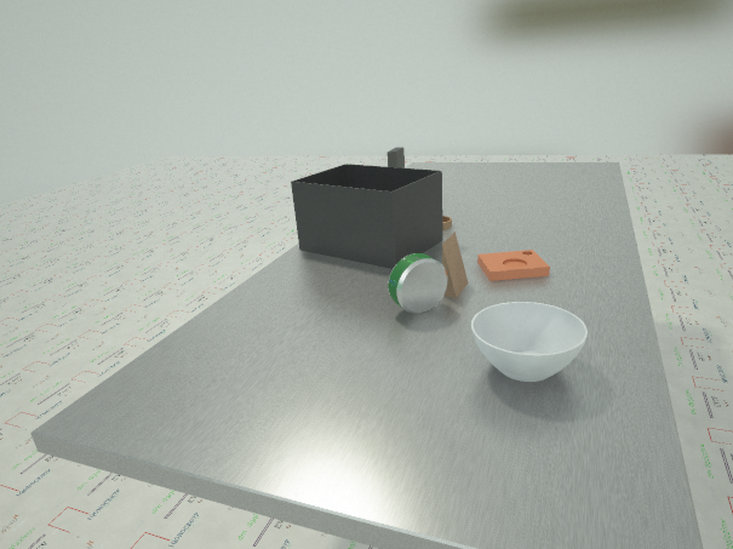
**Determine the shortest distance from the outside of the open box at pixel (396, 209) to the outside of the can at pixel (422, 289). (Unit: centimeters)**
14.0

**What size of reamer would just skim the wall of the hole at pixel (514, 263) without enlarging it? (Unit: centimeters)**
4.0

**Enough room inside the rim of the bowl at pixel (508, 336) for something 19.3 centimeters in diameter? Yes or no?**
no

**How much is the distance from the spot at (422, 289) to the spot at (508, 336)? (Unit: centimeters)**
14.7

